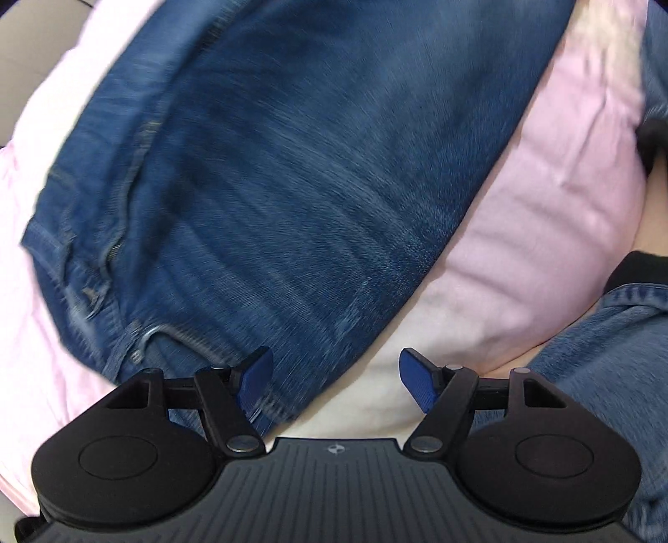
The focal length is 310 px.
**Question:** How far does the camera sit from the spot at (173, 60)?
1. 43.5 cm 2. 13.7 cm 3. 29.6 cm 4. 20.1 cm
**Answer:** 4. 20.1 cm

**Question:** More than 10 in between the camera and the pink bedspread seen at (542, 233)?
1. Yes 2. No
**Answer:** 2. No

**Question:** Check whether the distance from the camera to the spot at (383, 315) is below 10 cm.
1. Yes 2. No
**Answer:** 2. No

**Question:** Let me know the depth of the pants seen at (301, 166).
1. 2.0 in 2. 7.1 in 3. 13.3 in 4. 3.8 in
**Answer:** 2. 7.1 in

